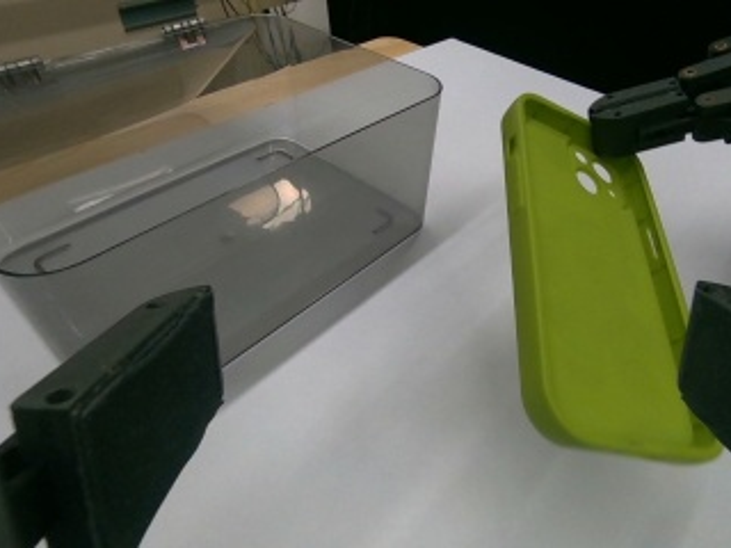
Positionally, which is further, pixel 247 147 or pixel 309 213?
pixel 247 147

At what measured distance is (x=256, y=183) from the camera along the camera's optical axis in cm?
21.0

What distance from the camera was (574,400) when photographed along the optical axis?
0.154 m

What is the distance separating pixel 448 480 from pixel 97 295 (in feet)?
0.526

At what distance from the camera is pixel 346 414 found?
0.785 ft

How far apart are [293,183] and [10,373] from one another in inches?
6.78

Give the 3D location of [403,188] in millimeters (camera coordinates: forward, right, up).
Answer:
(296, 23, 51)

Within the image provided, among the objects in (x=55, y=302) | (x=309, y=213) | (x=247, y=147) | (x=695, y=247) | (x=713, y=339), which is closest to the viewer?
(x=713, y=339)

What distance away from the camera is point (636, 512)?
206 mm

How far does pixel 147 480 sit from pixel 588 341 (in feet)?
0.480

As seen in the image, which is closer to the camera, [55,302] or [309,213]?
[55,302]

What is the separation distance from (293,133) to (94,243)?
17.4 cm

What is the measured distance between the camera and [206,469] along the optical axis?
0.723 feet

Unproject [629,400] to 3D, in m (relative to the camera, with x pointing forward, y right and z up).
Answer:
(0.162, 0.090, -0.043)

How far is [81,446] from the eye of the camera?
58mm

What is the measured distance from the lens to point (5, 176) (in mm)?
298

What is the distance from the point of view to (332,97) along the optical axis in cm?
35.6

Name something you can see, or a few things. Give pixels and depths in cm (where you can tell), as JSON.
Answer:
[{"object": "case", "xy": [588, 286], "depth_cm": 18.3}, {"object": "box", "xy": [199, 195]}]
